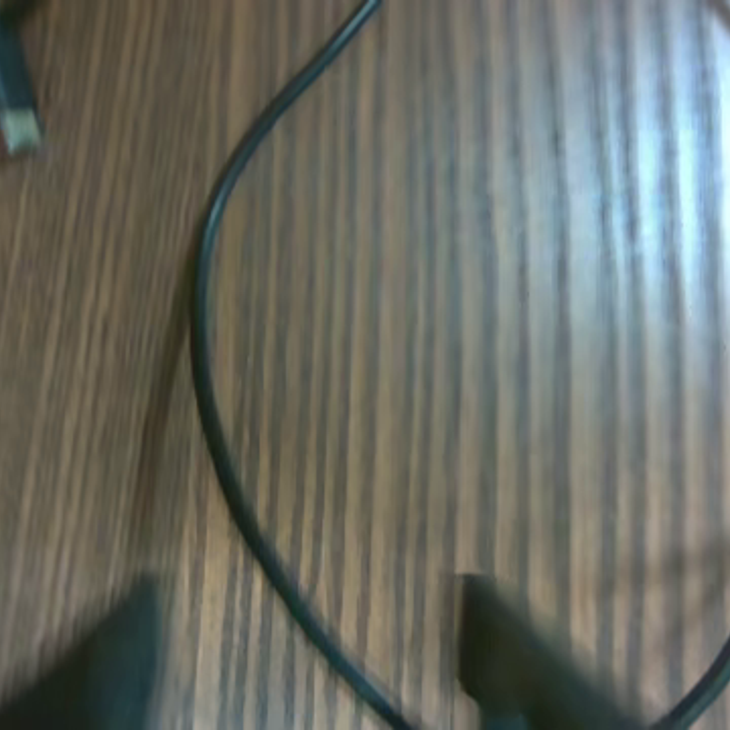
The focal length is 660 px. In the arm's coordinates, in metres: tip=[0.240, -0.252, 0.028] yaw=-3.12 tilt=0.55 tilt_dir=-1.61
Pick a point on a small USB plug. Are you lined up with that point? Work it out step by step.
Small USB plug: at (7, 78)
Spot straight below the gripper: (310, 558)
Gap right in the image ~ -0.066 m
Gap up in the image ~ 0.098 m
Image right, in the arm's axes = (cos(yaw), sin(yaw)) = (cos(-3.12), sin(-3.12)) = (-1.000, -0.022)
Image up, in the arm's axes = (-sin(yaw), cos(yaw)) = (0.022, -1.000)
Move = gap right * image right + gap up * image up = -0.066 * (-1.000, -0.022) + 0.098 * (0.022, -1.000) = (0.068, -0.097) m
New position = tip + move = (0.240, -0.252) + (0.068, -0.097) = (0.308, -0.349) m
Length of the move = sqrt(0.068**2 + (-0.097)**2) = 0.118 m
Lined up (within 0.02 m)? 0.118 >= 0.02, so no
